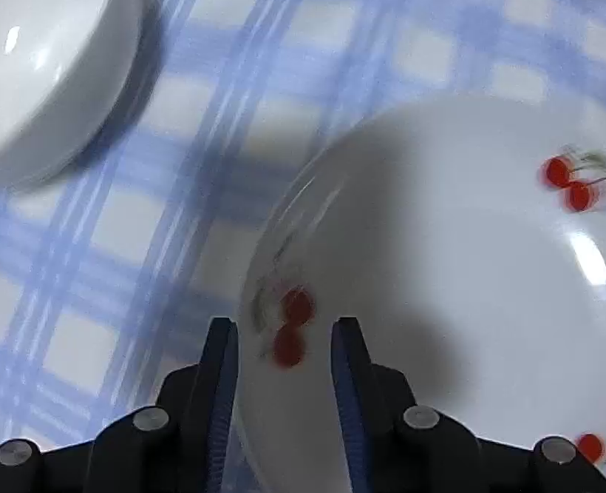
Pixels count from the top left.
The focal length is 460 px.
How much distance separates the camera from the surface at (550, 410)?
150 mm.
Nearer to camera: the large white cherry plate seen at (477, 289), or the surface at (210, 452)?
The surface at (210, 452).
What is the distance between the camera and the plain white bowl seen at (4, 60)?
197 mm.
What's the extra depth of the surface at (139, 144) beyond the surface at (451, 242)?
27 mm.
